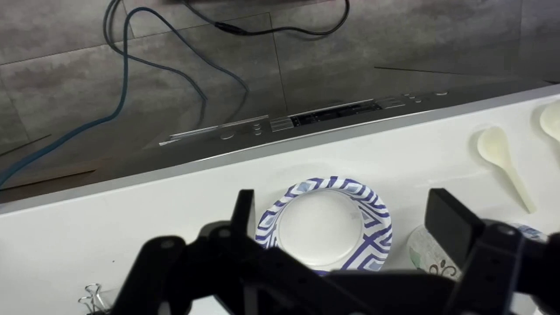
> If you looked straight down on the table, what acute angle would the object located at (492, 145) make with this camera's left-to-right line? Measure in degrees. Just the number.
48
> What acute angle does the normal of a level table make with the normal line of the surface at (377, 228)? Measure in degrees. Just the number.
63
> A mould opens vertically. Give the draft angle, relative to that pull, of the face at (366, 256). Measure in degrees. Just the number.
32
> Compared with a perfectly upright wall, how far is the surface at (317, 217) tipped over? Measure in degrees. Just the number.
89
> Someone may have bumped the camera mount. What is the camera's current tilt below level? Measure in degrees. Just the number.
73
